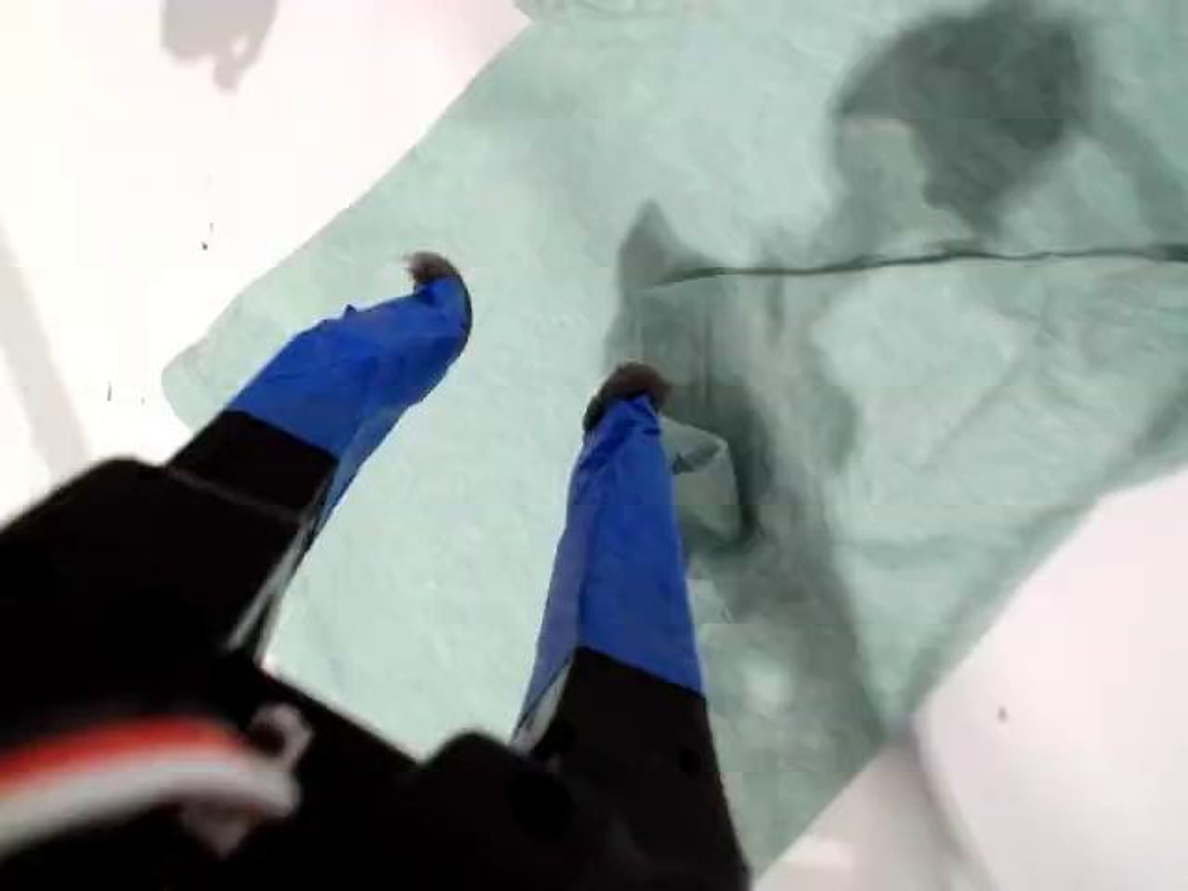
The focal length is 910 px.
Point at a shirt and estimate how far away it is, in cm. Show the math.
Location: (780, 372)
Edges: (480, 71), (995, 608)
Apparent size = sqrt((995 - 480)^2 + (608 - 71)^2) = 744 px
Physical size ≈ 21.9 cm
Distance from the camera = focal length * physical size / apparent size = 910 * 21.9 / 744 = 26.8 cm
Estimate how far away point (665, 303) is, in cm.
26.5
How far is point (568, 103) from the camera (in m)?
0.27
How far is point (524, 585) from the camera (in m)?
0.31
